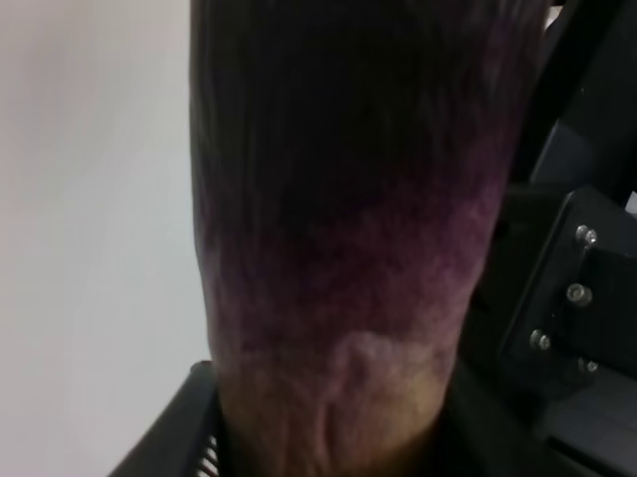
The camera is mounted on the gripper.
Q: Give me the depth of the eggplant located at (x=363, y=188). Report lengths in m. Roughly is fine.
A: roughly 0.08 metres
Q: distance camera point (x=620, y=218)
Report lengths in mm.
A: roughly 327 millimetres
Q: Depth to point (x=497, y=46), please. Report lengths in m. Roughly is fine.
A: roughly 0.07 metres
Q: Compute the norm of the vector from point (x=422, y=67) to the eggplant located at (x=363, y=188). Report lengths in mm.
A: roughly 13 millimetres
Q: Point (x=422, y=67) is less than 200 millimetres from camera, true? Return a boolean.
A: true
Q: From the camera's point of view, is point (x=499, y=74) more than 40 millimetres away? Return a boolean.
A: true
